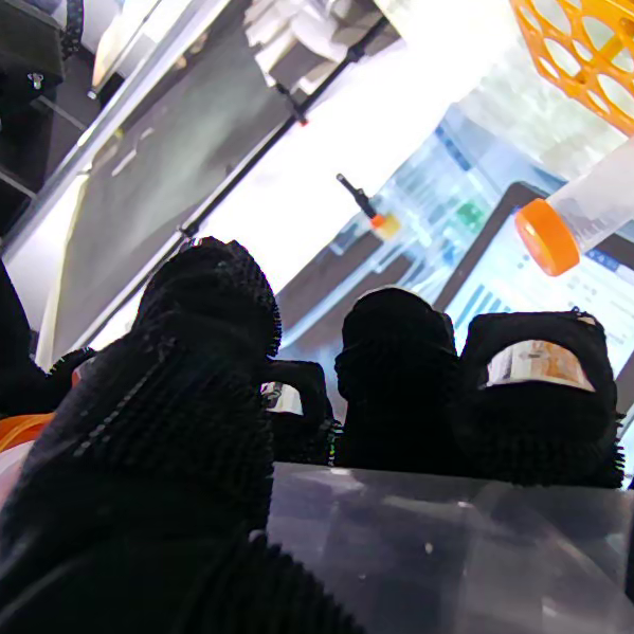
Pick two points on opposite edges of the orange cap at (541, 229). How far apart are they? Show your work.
True span ≈ 3.2 cm
Edges: (526, 206), (568, 269)
Apparent span = √((568 - 526)² + (269 - 206)²) = 76 px
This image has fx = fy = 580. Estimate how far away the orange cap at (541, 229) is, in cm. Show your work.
Distance from the camera = focal length × true span / apparent span = 580 × 3.2 / 76 = 24.4 cm
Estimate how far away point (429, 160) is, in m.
1.044
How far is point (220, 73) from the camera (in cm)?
208.6
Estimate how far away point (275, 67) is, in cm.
171.9
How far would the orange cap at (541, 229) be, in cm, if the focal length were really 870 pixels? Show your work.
Distance from the camera = focal length × true span / apparent span = 870 × 3.2 / 76 = 36.6 cm
